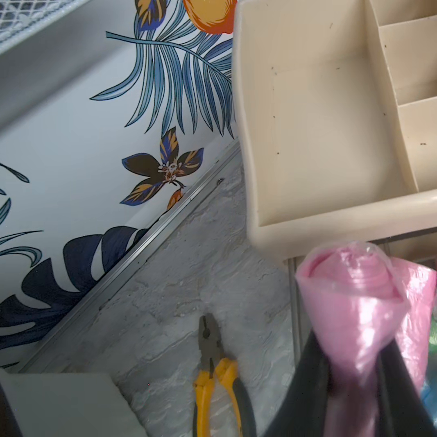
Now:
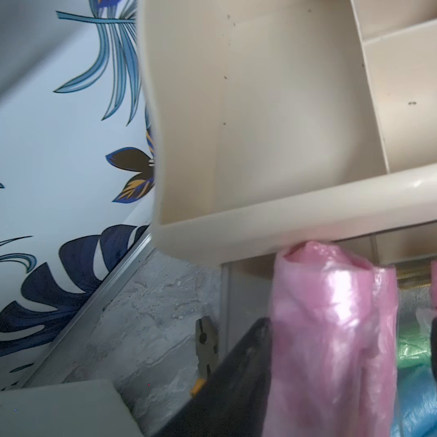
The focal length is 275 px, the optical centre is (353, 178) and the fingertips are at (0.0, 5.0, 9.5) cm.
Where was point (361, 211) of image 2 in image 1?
[398, 218]
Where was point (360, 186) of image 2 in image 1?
[397, 200]
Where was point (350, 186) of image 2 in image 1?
[391, 200]
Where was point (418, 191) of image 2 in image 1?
[436, 202]
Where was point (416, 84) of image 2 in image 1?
[425, 131]
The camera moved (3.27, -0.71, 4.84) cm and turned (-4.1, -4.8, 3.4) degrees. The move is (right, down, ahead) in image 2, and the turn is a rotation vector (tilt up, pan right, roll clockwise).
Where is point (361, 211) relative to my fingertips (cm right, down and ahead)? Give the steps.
In image 1: (398, 218)
Lens distortion: small
Without the rotation = (398, 218) rotated by (4.1, 4.8, -3.4) degrees = (423, 195)
Shift in x = 423 - 361 = 62 px
Pixels from centre = 423 - 353 = 70 px
Depth = (focal length * move right - pixels from centre * move ahead) / shift = (275 * 3.27 - 70 * 4.84) / 62 = (899.25 - 338.8) / 62 = 560.45 / 62 = 9.0 cm
Right of the camera = (x - centre x) * depth / focal length = (361 - 353) * 9.0 / 275 = 0.3 cm
Down from the camera = (y - centre y) * depth / focal length = (211 - 178) * 9.0 / 275 = 1.1 cm
Offset = (right, down, depth) - fingertips = (0.3, 1.1, 9.0) - (0.0, 5.0, 9.5) = (0.3, -3.9, -0.5) cm
Would the fingertips close on that exact spot? no
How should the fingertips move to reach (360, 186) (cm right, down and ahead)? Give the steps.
In image 1: (397, 200)
Lens distortion: small
Without the rotation = (397, 200) rotated by (4.1, 4.8, -3.4) degrees = (422, 177)
Shift in x = 422 - 360 = 62 px
Pixels from centre = 422 - 353 = 69 px
Depth = (focal length * move right - pixels from centre * move ahead) / shift = (275 * 3.27 - 69 * 4.84) / 62 = (899.25 - 333.96) / 62 = 565.29 / 62 = 9.1 cm
Right of the camera = (x - centre x) * depth / focal length = (360 - 353) * 9.1 / 275 = 0.2 cm
Down from the camera = (y - centre y) * depth / focal length = (186 - 178) * 9.1 / 275 = 0.3 cm
Offset = (right, down, depth) - fingertips = (0.2, 0.3, 9.1) - (0.0, 5.0, 9.5) = (0.2, -4.7, -0.4) cm
Would the fingertips close on that exact spot? no
